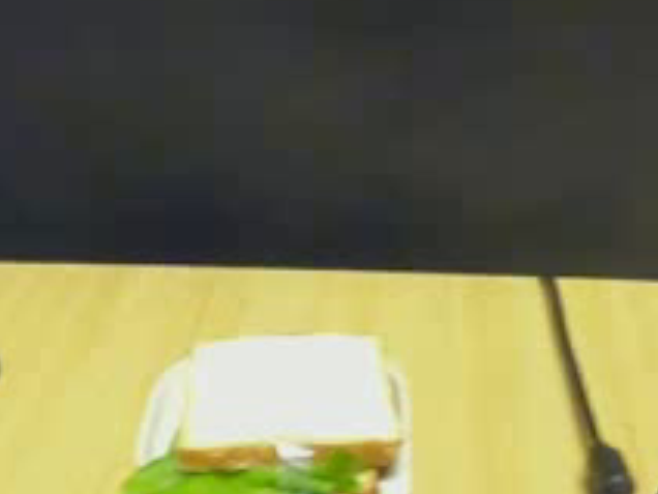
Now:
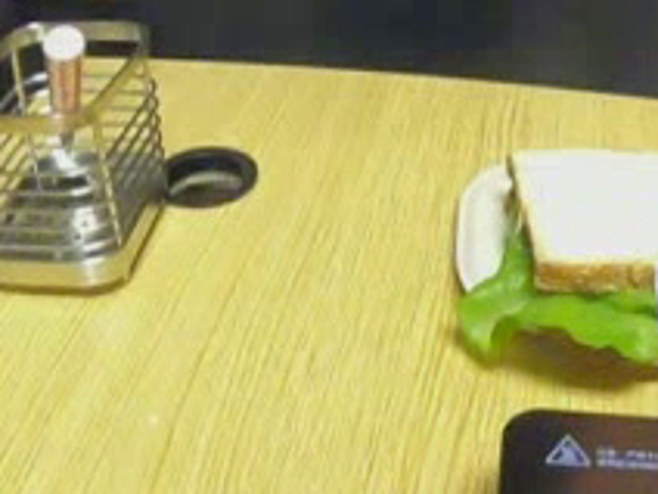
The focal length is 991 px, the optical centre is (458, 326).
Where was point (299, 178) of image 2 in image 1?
[33, 372]
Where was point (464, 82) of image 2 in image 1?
[196, 270]
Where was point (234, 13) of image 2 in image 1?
[9, 211]
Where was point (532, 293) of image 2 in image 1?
[180, 474]
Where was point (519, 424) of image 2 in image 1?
out of view
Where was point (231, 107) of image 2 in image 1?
out of view
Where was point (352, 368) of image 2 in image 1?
out of view
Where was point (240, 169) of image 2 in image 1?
out of view
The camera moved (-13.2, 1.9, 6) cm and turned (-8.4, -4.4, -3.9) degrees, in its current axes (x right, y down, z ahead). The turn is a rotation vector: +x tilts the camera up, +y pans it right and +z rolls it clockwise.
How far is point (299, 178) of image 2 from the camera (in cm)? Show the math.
Same point in image 1: (33, 372)
Lens distortion: too large to triangulate
Estimated depth: about 55.5 cm
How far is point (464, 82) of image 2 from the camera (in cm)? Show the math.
Same point in image 1: (196, 270)
Lens distortion: too large to triangulate
Estimated depth: about 67.3 cm
